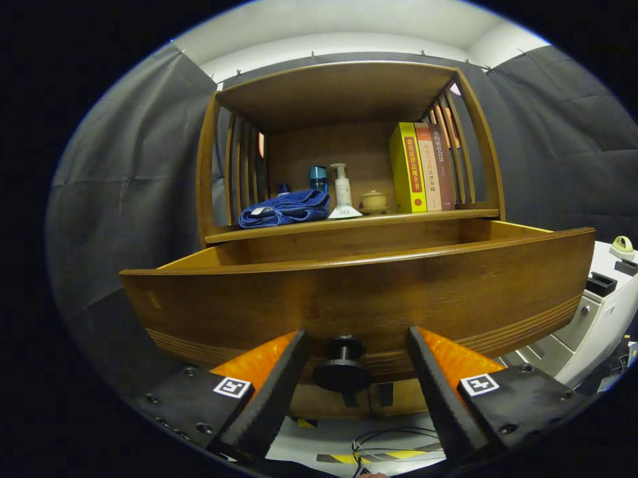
1. how far away is the small lidded pot near <373, 199> from the camera in this shot
In centimetres, please. No need to be exact. Tell me briefly.
Estimated at 60 cm.
2. how far away is the blue cup near <317, 178> from the camera in this shot
In centimetres, please. No need to be exact. Tell me briefly.
Estimated at 64 cm.
3. how far away is the spot at pixel <330, 188> from the camera in this shot
In centimetres, please. No need to be exact. Tell me briefly.
Estimated at 67 cm.
4. how far away is the spot at pixel <353, 192> from the camera in this shot
In centimetres, please. No need to be exact. Tell me briefly.
Estimated at 66 cm.
